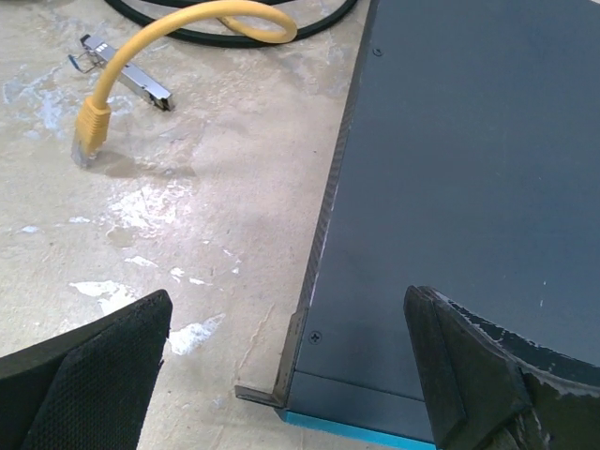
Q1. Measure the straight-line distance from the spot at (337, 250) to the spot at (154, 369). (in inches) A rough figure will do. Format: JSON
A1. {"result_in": 3}

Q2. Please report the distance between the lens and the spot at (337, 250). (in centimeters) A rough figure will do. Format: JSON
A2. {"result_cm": 18}

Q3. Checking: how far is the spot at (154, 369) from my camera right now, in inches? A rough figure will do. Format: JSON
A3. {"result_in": 5}

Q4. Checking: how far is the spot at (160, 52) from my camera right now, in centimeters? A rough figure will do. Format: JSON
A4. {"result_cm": 25}

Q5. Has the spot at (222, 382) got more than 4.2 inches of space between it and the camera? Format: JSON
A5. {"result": true}

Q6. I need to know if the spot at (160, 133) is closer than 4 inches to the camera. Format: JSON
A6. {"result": false}

